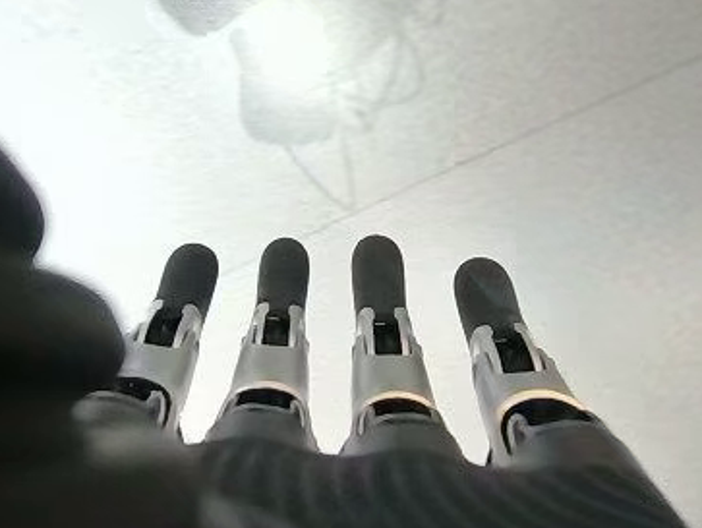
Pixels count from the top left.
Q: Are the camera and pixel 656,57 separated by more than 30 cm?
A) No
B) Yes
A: B) Yes
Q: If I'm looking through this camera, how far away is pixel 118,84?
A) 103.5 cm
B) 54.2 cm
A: B) 54.2 cm
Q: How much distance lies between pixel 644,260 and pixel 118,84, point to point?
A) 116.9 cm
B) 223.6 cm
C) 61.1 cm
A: C) 61.1 cm
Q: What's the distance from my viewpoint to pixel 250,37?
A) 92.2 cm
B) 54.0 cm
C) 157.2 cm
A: B) 54.0 cm
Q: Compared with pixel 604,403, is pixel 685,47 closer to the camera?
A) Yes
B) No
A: A) Yes
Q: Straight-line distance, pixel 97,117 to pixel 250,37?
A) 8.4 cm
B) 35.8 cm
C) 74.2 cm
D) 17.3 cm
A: D) 17.3 cm
